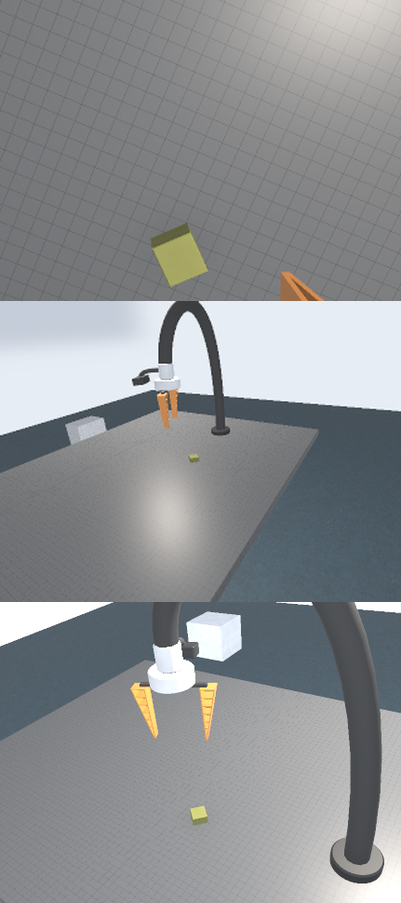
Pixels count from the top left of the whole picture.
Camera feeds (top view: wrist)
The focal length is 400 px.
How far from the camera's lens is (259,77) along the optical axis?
308mm

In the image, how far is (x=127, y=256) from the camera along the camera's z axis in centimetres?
32.2

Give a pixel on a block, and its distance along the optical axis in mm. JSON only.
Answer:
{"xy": [178, 255], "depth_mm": 308}

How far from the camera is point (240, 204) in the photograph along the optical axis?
32.8cm

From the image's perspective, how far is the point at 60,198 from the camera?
302mm
